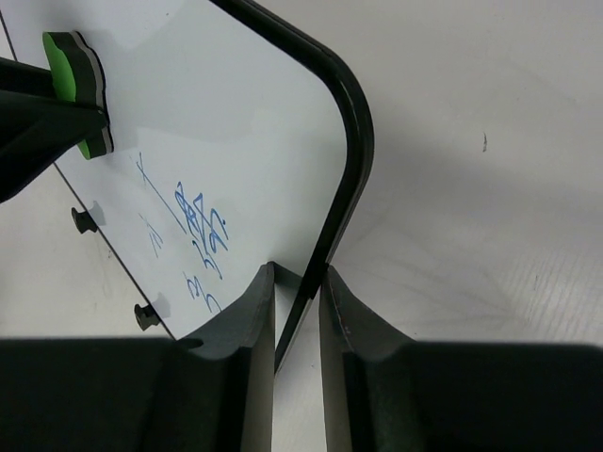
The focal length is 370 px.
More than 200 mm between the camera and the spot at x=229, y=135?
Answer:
no
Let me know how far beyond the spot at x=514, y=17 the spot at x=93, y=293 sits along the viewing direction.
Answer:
around 180 mm
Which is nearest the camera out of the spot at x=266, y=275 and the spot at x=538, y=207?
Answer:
the spot at x=266, y=275
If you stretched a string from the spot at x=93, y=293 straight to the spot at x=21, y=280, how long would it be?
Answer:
around 156 mm
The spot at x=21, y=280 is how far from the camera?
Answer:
around 498 mm
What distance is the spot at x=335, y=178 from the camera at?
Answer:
around 116 mm
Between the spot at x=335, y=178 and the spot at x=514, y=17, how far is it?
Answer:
around 230 mm
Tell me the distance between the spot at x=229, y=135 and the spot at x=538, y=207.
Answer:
around 205 mm
